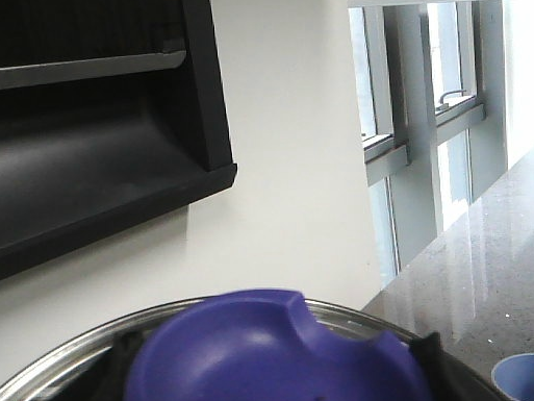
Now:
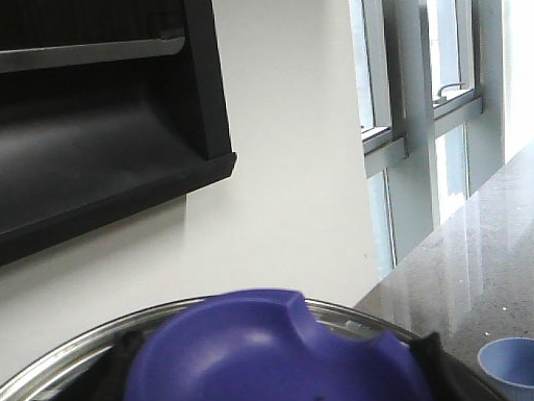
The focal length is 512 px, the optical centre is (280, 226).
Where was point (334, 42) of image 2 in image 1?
[334, 52]
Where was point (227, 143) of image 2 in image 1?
[228, 154]
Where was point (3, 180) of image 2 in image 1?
[7, 194]
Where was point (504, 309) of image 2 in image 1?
[507, 316]
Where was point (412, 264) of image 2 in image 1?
[415, 271]
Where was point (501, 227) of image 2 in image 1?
[504, 234]
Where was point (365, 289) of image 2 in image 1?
[369, 296]
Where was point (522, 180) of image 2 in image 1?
[524, 186]
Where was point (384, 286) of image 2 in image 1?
[387, 294]
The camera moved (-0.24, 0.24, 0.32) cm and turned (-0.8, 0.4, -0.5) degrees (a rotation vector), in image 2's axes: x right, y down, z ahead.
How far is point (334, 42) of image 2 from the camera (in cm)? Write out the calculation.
Match in image 1: (334, 52)
Lens distortion: small
With the camera's turn undone = (334, 52) rotated by (0.8, -0.4, 0.5) degrees = (332, 45)
Disparity in y = 45 - 42 = 3 px, too small to triangulate
Estimated depth ~ 74.2 cm
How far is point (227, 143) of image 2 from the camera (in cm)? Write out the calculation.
Match in image 1: (228, 154)
Lens distortion: small
With the camera's turn undone = (228, 154) rotated by (0.8, -0.4, 0.5) degrees = (225, 146)
Disparity in y = 146 - 143 = 3 px, too small to triangulate
Estimated depth ~ 47.9 cm
